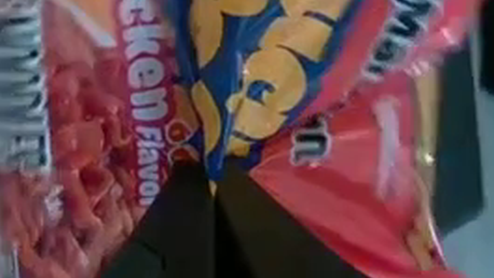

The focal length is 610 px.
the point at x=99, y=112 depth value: 4 inches.
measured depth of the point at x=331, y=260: 3 inches.
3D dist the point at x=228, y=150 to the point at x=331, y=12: 1 inch.
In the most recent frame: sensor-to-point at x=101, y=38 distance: 4 inches.
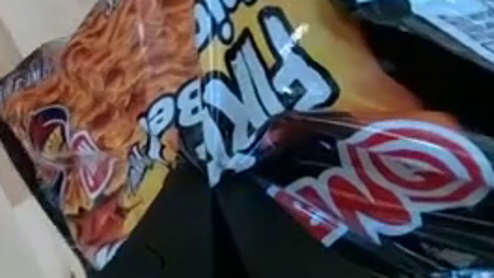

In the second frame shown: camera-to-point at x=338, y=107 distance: 4 inches.
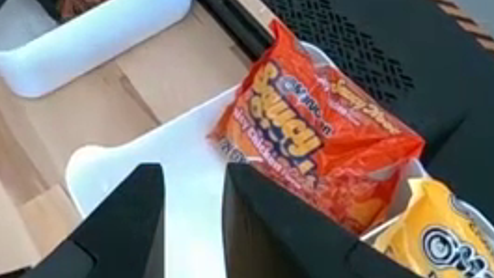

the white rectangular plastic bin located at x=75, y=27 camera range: 17 inches.
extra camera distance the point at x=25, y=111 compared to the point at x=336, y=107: 3 inches.
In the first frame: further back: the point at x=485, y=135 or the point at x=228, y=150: The point at x=485, y=135.
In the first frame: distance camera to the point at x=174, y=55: 4 inches.
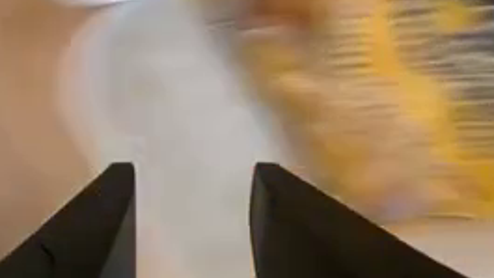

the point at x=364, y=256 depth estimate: 3 inches.
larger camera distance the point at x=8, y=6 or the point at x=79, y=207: The point at x=8, y=6.
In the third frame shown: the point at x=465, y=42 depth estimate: 60 inches.
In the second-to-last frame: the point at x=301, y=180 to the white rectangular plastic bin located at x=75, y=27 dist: 8 inches.
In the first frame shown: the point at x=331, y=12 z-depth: 4 inches.
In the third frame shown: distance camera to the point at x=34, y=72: 18 inches.
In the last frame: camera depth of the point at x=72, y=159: 10 inches.
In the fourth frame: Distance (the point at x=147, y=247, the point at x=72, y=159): 2 inches.
